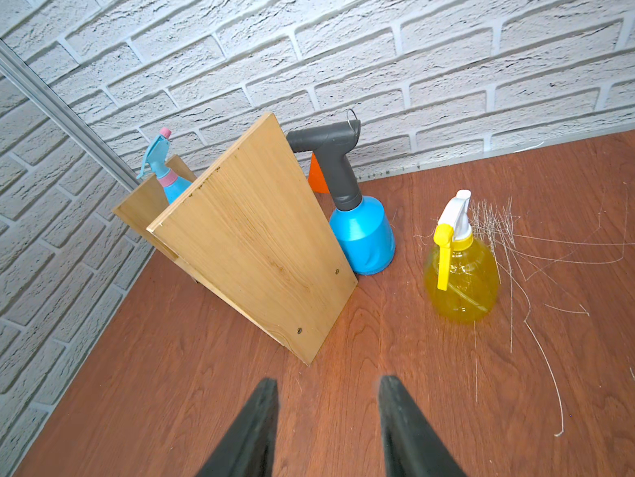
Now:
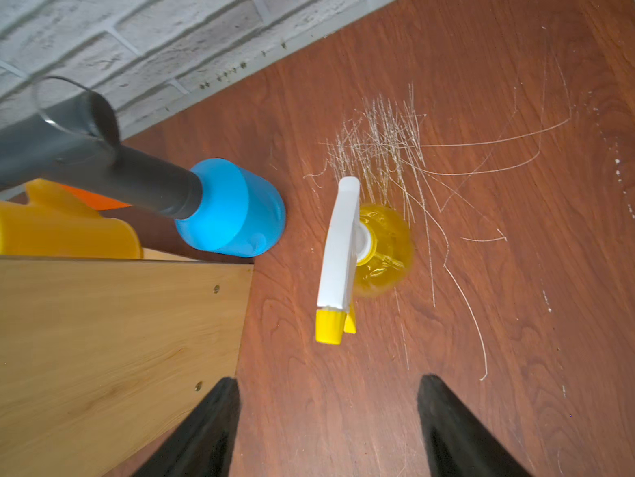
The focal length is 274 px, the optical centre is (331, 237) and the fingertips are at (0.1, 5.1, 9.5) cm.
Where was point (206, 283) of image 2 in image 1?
[335, 261]
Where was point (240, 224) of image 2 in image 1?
[370, 232]
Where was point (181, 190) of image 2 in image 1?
[353, 191]
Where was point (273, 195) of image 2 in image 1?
[392, 235]
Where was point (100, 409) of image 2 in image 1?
[272, 273]
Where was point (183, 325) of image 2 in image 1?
[315, 274]
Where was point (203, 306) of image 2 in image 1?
[327, 274]
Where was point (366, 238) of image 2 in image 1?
[468, 227]
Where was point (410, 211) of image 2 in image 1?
[497, 275]
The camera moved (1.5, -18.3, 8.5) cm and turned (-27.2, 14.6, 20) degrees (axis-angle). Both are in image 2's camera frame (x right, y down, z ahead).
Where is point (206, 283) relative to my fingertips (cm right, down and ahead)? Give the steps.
Same point in image 1: (335, 261)
Lens distortion: small
Corrected for the turn = (335, 261) rotated by (27.2, -14.6, -20) degrees = (246, 136)
Disparity in y = 136 - 283 = -147 px
Pixels from centre = 136 - 237 = -101 px
Depth = (focal length * move down - pixels from centre * move ahead) / disparity = (274 * (-18.3) - (-101) * 8.5) / (-147) = (-5014.2 - (-858.5)) / (-147) = -4155.7 / (-147) = 28.3 cm
Right of the camera ~ -12.8 cm
Down from the camera ~ 4.4 cm
Offset = (right, down, depth) - fingertips = (-12.8, 4.4, 28.3) - (0.1, 5.1, 9.5) = (-12.9, -0.7, 18.8) cm
Between the fingers? no
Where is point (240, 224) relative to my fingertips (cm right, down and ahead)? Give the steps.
Same point in image 1: (370, 232)
Lens distortion: small
Corrected for the turn = (370, 232) rotated by (27.2, -14.6, -20) degrees = (270, 90)
Disparity in y = 90 - 224 = -134 px
Pixels from centre = 90 - 237 = -147 px
Depth = (focal length * move down - pixels from centre * move ahead) / disparity = (274 * (-18.3) - (-147) * 8.5) / (-134) = (-5014.2 - (-1249.5)) / (-134) = -3764.7 / (-134) = 28.1 cm
Right of the camera = (x - centre x) * depth / focal length = (240 - 331) * 28.1 / 274 = -9.3 cm
Down from the camera = (y - centre y) * depth / focal length = (224 - 237) * 28.1 / 274 = -1.3 cm
Offset = (right, down, depth) - fingertips = (-9.3, -1.3, 28.1) - (0.1, 5.1, 9.5) = (-9.4, -6.4, 18.6) cm
Between the fingers? no
